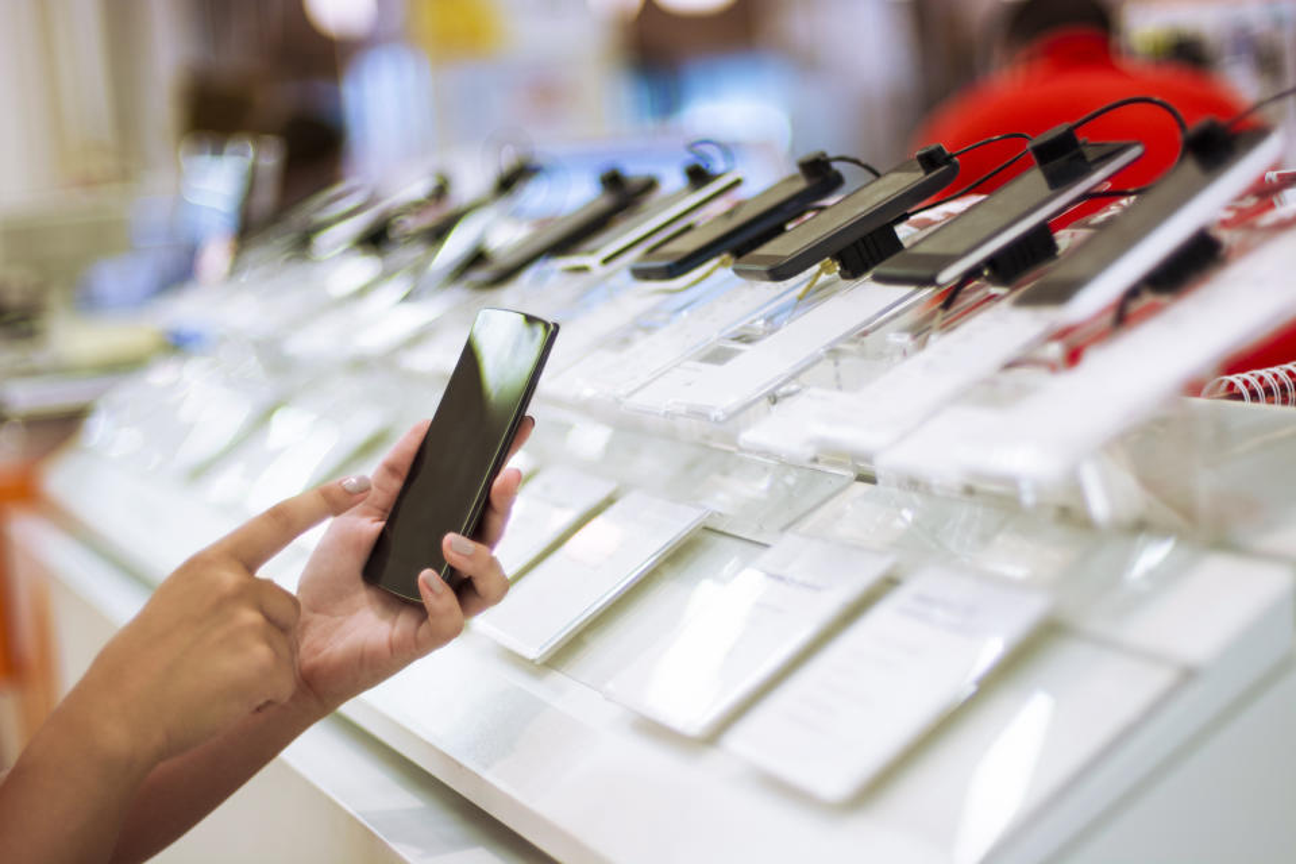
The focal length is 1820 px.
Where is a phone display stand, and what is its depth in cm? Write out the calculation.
Pixel: (867, 253)
Endpoints: (839, 269), (897, 235)
Apparent size = √((897 - 839)² + (269 - 235)²) = 67 px
Real size ≈ 3.7 cm
Distance from the camera = focal length × real size / apparent size = 1820 × 3.7 / 67 = 100.5 cm
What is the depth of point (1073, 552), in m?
0.846
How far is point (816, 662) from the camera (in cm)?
84.3
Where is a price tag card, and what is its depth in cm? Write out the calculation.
Pixel: (884, 681)
Endpoints: (760, 767), (1025, 589)
Apparent size = √((1025 - 760)² + (767 - 589)²) = 319 px
Real size ≈ 14.2 cm
Distance from the camera = focal length × real size / apparent size = 1820 × 14.2 / 319 = 81.0 cm
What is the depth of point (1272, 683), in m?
0.795
